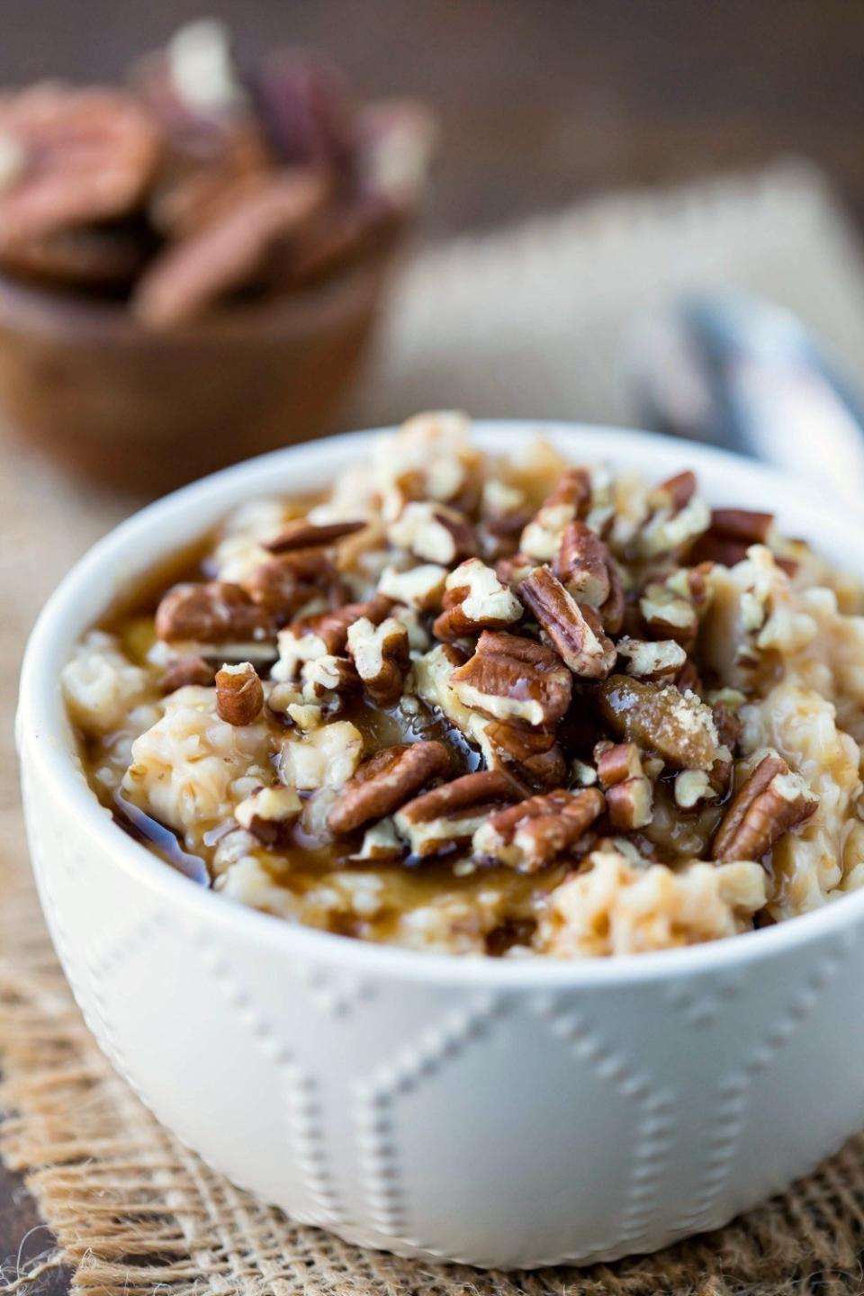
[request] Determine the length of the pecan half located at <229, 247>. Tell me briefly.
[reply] Around 3.6 cm long.
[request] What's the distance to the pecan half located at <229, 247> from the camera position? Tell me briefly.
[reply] Looks like 34.3 cm.
